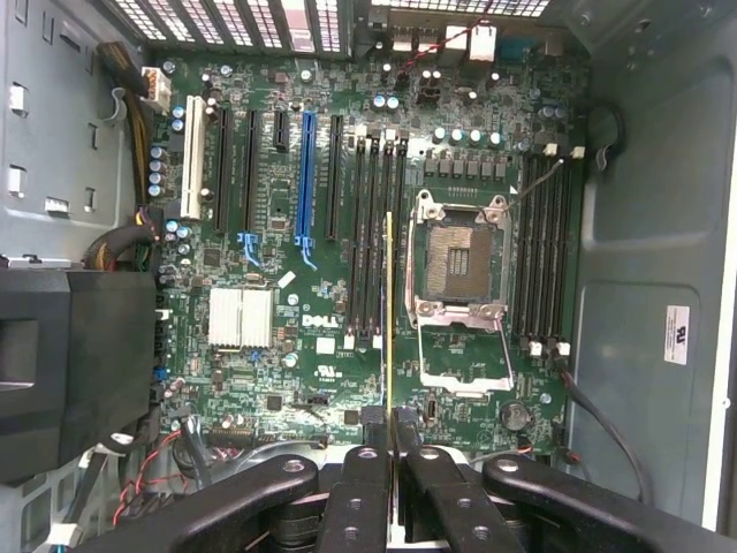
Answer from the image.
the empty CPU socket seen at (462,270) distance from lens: 0.339 meters
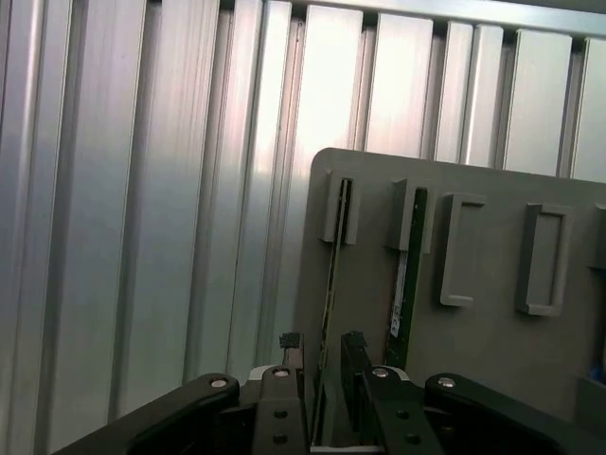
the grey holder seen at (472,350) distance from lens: 0.201 meters
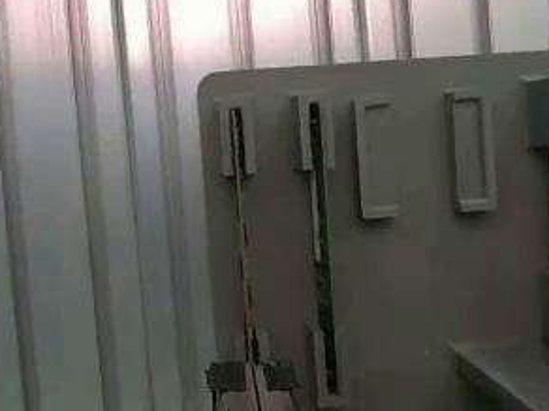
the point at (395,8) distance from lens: 0.368 meters
